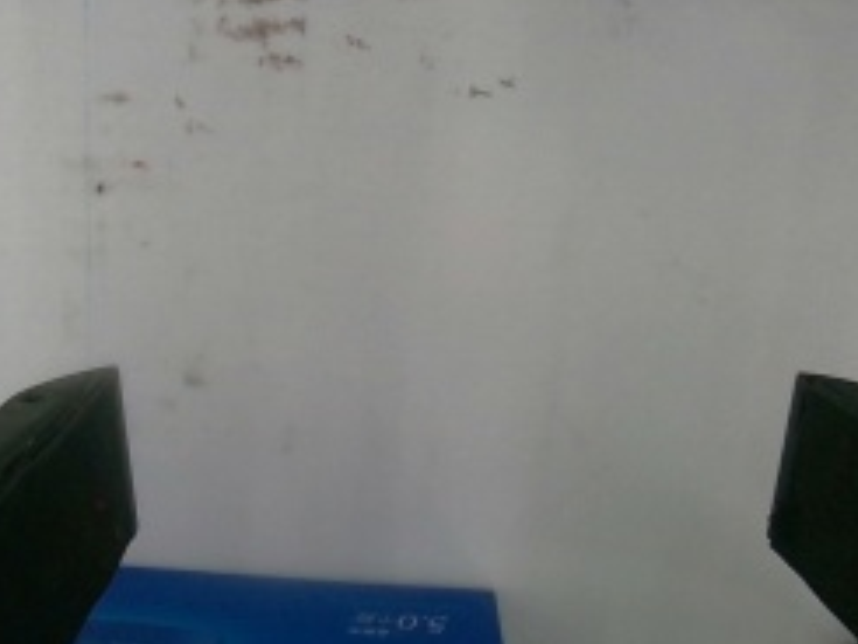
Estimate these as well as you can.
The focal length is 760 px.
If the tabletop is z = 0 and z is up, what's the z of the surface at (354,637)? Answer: Approximately 1.5 inches
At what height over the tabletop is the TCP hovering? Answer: Approximately 6.4 inches
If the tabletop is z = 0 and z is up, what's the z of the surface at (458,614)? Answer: Approximately 0.8 inches
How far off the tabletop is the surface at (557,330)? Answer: Approximately 0.0 inches
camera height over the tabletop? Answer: Approximately 10.7 inches
